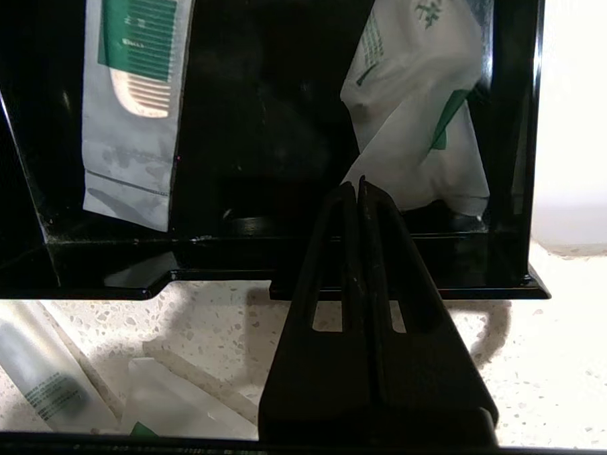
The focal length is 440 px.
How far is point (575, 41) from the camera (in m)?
0.154
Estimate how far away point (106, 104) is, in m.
0.170
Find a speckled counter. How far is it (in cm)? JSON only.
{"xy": [595, 348], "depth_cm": 18.0}
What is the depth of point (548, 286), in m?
0.177
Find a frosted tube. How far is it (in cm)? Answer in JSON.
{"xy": [41, 368], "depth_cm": 21.7}
